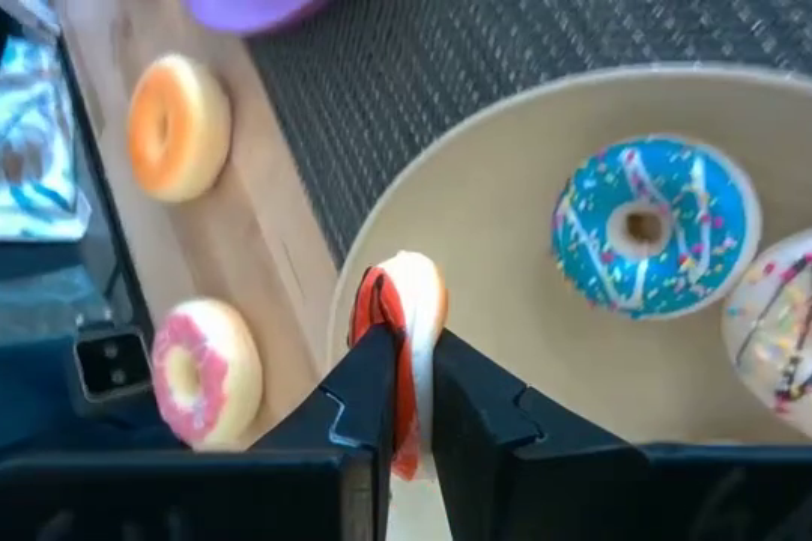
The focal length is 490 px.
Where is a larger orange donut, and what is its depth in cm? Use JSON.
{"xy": [178, 126], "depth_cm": 26.0}
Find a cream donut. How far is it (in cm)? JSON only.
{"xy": [809, 334], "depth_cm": 10.5}
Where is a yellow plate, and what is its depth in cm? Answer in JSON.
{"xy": [524, 151], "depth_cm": 14.6}
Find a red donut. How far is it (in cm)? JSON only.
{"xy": [400, 325], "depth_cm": 9.7}
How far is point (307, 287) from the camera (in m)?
0.240
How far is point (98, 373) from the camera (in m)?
0.307
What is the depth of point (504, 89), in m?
0.169
